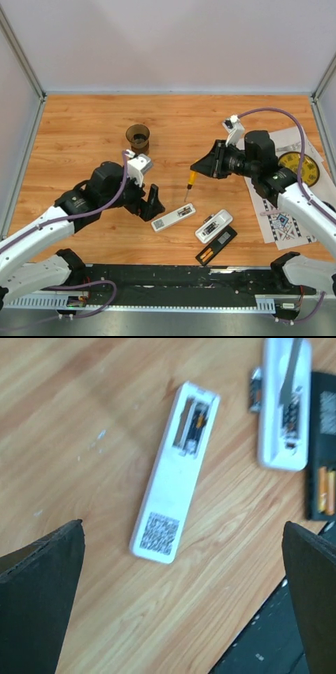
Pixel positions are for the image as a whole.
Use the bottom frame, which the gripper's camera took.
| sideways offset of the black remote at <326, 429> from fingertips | right by 13.9 cm |
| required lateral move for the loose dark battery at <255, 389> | right |
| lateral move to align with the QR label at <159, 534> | left by 2.0 cm |
